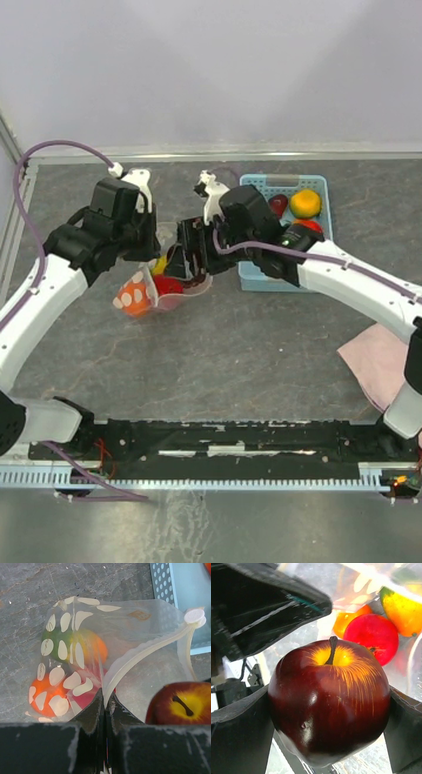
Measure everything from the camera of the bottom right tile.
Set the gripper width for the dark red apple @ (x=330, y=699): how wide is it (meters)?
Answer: 0.069 meters.
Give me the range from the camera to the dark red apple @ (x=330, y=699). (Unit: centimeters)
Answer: 8.6 centimeters.
